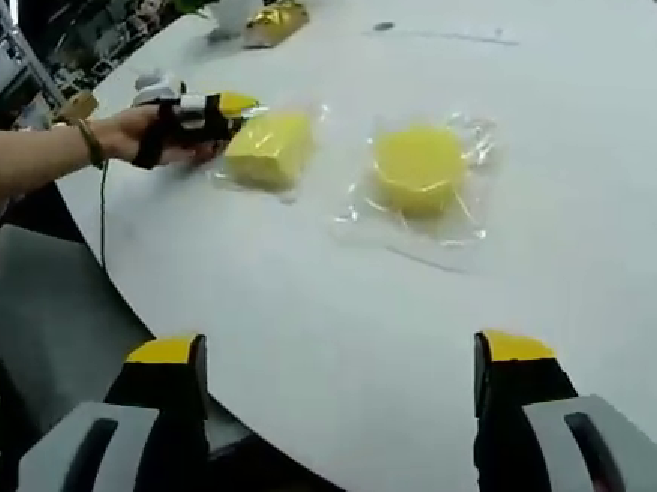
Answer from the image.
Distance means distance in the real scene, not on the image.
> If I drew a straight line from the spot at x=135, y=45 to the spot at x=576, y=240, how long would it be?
5656 mm.
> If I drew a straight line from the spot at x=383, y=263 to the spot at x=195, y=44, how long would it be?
1028 mm.
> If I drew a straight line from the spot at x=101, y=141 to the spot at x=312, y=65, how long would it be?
355 mm.
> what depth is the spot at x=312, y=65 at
467 mm.
